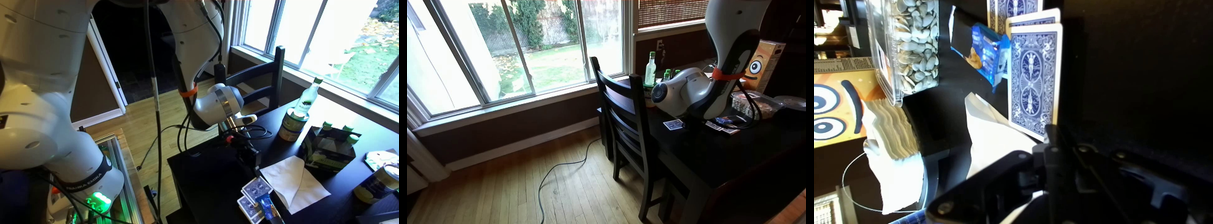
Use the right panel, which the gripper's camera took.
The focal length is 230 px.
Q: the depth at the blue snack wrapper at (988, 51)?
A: Around 213 millimetres
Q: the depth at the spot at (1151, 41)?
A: Around 127 millimetres
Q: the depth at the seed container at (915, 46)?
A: Around 333 millimetres
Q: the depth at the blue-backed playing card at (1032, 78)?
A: Around 184 millimetres
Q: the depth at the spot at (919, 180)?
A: Around 470 millimetres
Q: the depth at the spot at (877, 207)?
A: Around 1835 millimetres
